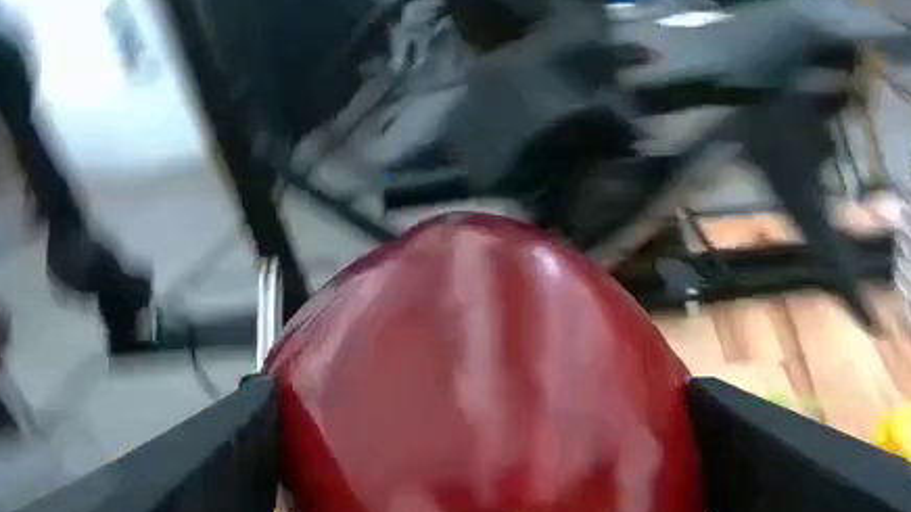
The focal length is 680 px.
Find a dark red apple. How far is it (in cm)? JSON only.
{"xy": [485, 437], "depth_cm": 8.9}
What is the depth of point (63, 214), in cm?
73.8
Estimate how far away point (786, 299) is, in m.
0.623
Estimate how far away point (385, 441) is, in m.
0.090
